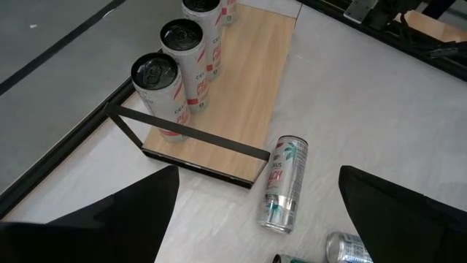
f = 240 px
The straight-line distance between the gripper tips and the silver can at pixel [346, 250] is 32 centimetres.
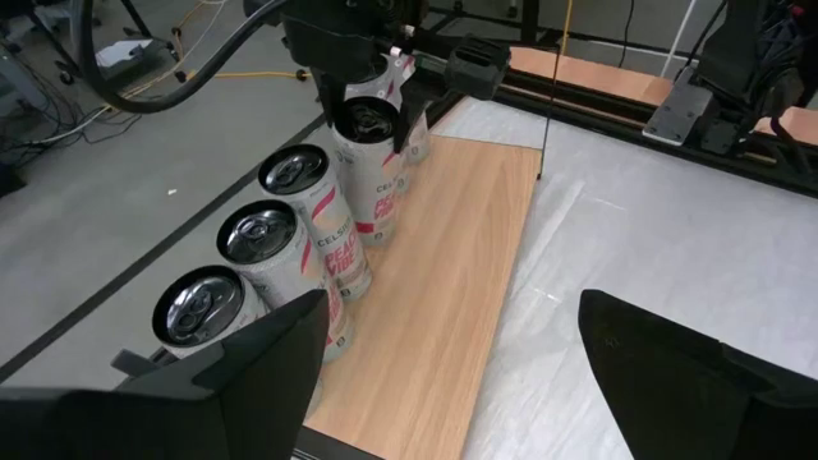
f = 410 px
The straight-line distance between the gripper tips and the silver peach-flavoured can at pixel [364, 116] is 25 centimetres.
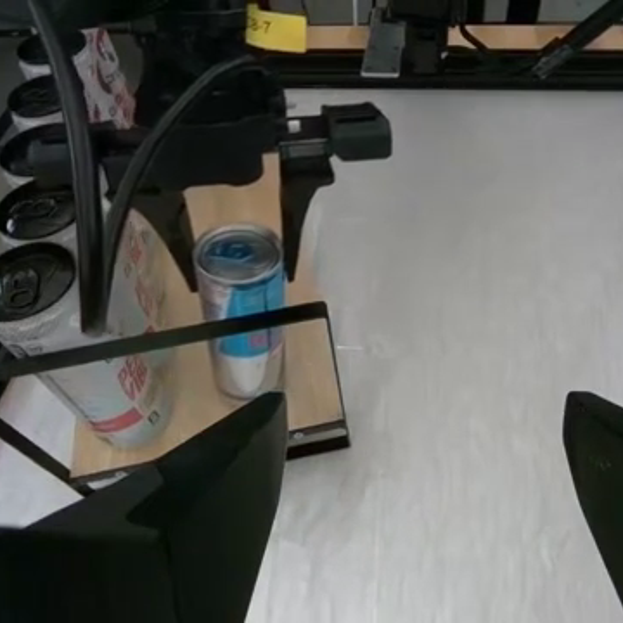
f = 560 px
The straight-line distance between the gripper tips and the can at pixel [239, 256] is 24 centimetres.
